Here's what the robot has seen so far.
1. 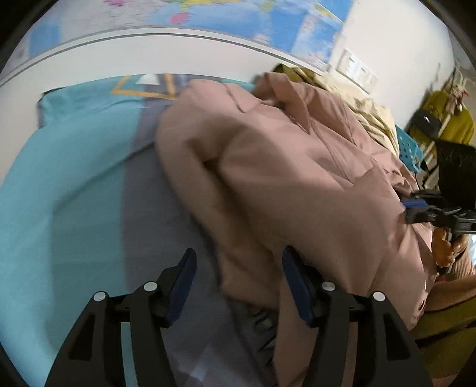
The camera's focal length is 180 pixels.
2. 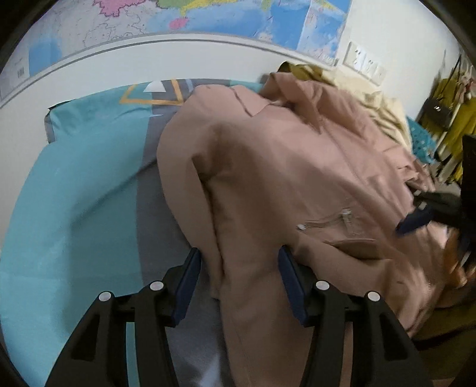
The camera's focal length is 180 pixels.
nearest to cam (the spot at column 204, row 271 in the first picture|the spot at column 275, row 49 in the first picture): spot at column 204, row 271 in the first picture
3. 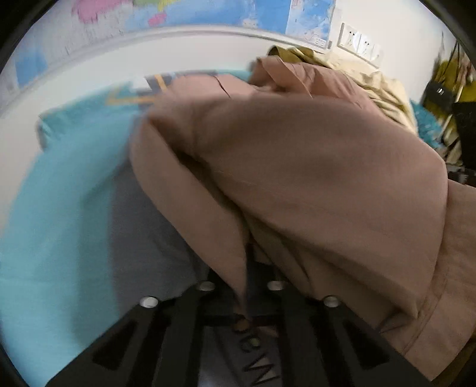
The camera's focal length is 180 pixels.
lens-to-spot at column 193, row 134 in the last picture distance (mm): 112
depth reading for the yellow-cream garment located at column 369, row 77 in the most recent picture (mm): 246
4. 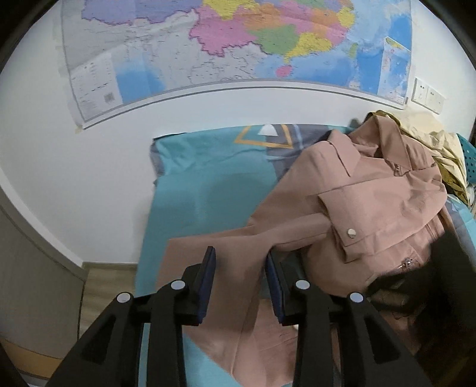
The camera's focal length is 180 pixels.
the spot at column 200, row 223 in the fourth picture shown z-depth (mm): 279
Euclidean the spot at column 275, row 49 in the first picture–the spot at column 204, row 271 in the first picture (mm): 457
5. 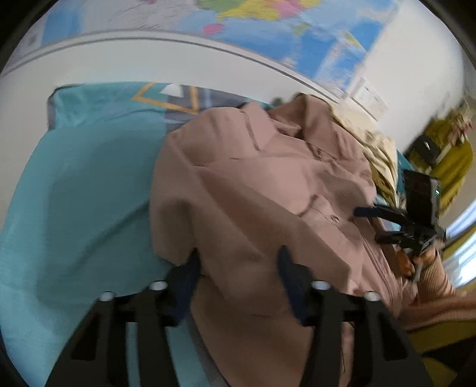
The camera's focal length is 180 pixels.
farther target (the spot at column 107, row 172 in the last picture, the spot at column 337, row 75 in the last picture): spot at column 337, row 75 in the last picture
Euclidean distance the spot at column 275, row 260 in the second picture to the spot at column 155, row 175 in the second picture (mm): 153
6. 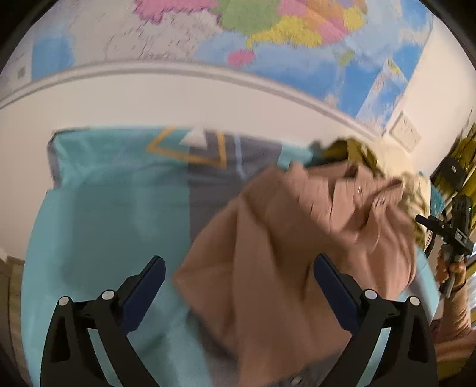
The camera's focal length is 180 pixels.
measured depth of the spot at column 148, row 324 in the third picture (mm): 53
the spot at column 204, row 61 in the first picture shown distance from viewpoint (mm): 292
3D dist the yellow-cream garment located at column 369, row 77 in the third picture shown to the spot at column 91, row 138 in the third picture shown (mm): 547
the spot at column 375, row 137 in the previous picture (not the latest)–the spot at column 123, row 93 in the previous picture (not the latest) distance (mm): 582
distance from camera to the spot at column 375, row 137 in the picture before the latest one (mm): 359
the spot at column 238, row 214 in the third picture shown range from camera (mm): 110
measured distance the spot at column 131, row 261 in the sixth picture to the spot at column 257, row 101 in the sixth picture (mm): 279
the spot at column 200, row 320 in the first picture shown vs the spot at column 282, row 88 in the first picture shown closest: spot at column 200, row 320 in the first picture shown
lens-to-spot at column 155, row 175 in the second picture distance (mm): 188
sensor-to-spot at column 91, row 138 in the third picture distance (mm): 218
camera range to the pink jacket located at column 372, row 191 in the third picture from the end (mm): 246
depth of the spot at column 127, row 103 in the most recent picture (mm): 206
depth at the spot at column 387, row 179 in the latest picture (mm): 287
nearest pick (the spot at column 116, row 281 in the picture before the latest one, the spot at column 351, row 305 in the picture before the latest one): spot at column 351, row 305 in the picture before the latest one
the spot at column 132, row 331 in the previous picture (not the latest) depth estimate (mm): 97
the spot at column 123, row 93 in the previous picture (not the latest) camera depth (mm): 245
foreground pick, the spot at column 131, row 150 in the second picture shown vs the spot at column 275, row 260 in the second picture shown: spot at column 275, row 260 in the second picture shown
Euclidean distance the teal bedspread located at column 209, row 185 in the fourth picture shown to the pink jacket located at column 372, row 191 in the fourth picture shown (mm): 292
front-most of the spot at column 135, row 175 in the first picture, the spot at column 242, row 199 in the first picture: spot at column 242, row 199 in the first picture
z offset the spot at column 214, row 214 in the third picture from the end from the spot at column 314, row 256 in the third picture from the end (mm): 67
